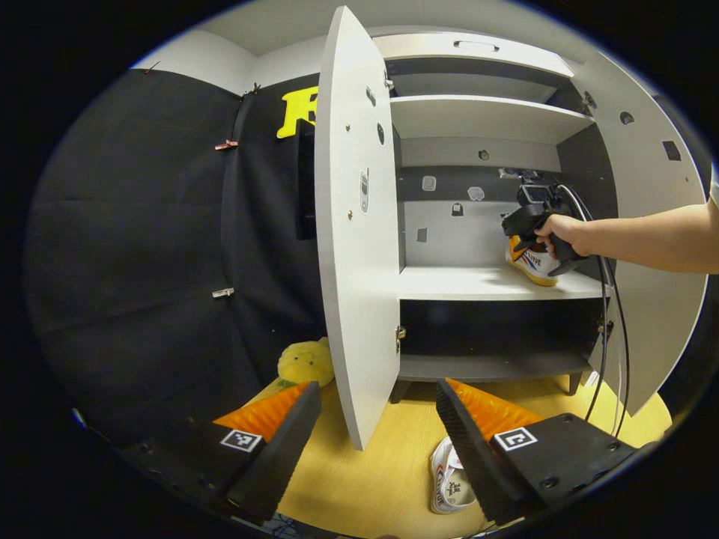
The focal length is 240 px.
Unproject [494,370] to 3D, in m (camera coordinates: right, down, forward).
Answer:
(0.272, 0.236, 0.391)

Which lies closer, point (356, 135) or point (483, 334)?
point (356, 135)

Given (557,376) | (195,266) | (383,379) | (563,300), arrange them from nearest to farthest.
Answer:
(383,379)
(557,376)
(563,300)
(195,266)

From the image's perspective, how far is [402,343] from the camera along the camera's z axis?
0.559m

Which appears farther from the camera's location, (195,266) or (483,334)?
(195,266)

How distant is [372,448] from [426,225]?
0.643 m

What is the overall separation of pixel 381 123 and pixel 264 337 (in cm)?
99.2

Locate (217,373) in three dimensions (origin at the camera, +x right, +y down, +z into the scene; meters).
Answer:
(-0.609, 0.493, 0.789)

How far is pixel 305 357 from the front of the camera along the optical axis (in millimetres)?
550

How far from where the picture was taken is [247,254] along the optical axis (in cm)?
90.8

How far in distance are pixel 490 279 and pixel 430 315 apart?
283 millimetres

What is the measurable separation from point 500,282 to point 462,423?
1.362 ft

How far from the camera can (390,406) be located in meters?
0.473

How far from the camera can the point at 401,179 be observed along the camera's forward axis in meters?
0.638

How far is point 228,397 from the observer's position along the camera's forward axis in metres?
0.805

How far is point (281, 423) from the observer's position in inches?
3.69

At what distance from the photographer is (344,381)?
20.8 cm
